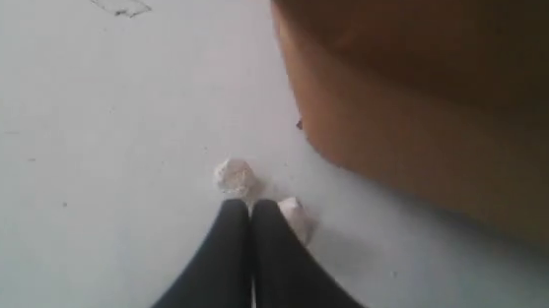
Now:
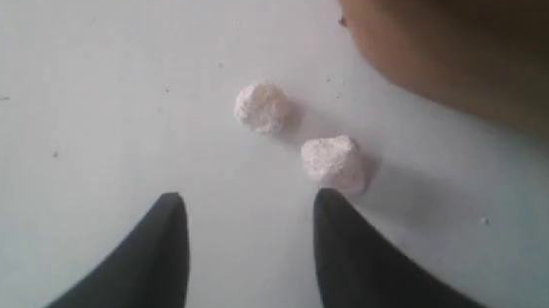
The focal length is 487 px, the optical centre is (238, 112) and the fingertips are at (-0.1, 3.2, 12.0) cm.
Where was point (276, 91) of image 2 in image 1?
[246, 164]
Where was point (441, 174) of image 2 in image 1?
[364, 236]
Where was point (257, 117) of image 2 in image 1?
[230, 181]
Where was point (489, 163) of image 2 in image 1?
[400, 230]
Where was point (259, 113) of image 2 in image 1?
[232, 178]
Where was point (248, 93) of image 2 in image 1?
[224, 163]
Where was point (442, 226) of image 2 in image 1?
[364, 273]
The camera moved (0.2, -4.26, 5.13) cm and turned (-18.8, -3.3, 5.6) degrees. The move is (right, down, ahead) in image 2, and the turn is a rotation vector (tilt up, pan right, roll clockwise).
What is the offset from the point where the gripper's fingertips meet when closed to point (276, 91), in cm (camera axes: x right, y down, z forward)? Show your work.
Same point in image 1: (246, 164)
Lens distortion: small
With the camera's turn undone = (246, 164) rotated by (18.8, 3.3, -5.6) degrees = (272, 0)
Shift in y = 0 − 91 = -91 px
Pixels from centre = 0 − 112 = -112 px
Depth = (focal length × move down − pixels from centre × move ahead) / shift = (487 × (-4.26) − (-112) × 5.13) / (-91) = (-2074.62 − (-574.56)) / (-91) = -1500.06 / (-91) = 16.5 cm
Right of the camera = (x − centre x) × depth / focal length = (276 − 238) × 16.5 / 487 = 1.3 cm
Down from the camera = (y − centre y) × depth / focal length = (91 − 112) × 16.5 / 487 = -0.7 cm
From the fingertips = (right, down, depth) − fingertips = (1.3, -0.7, 16.5) − (-0.1, 3.2, 12.0) = (1.4, -3.9, 4.5) cm
Would the fingertips close on that exact spot? no
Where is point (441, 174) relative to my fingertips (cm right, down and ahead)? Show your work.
Same point in image 1: (364, 236)
Lens distortion: small
With the camera's turn undone = (364, 236) rotated by (18.8, 3.3, -5.6) degrees = (395, 60)
Shift in y = 60 − 174 = -114 px
Pixels from centre = 60 − 112 = -52 px
Depth = (focal length × move down − pixels from centre × move ahead) / shift = (487 × (-4.26) − (-52) × 5.13) / (-114) = (-2074.62 − (-266.76)) / (-114) = -1807.86 / (-114) = 15.9 cm
Right of the camera = (x − centre x) × depth / focal length = (441 − 238) × 15.9 / 487 = 6.6 cm
Down from the camera = (y − centre y) × depth / focal length = (174 − 112) × 15.9 / 487 = 2.0 cm
From the fingertips = (right, down, depth) − fingertips = (6.6, 2.0, 15.9) − (-0.1, 3.2, 12.0) = (6.7, -1.2, 3.9) cm
Would the fingertips close on that exact spot? no
